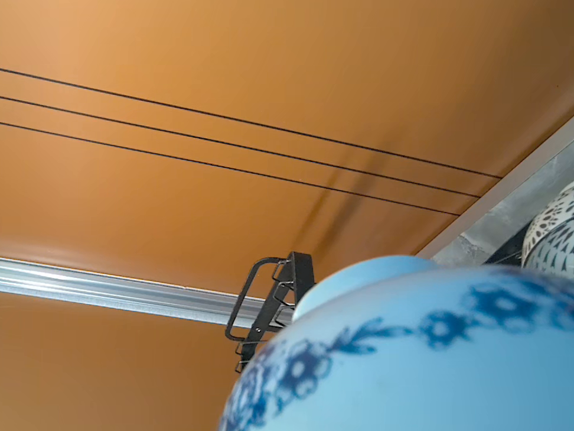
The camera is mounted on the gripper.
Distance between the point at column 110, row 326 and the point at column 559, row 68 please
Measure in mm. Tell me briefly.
I get 698 millimeters.

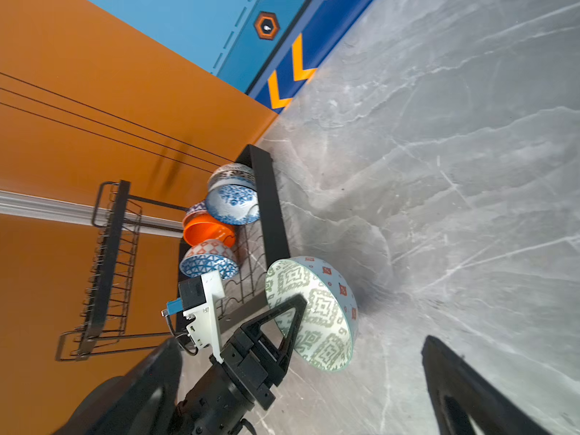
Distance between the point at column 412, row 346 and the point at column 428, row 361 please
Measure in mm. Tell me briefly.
I get 202 millimeters.

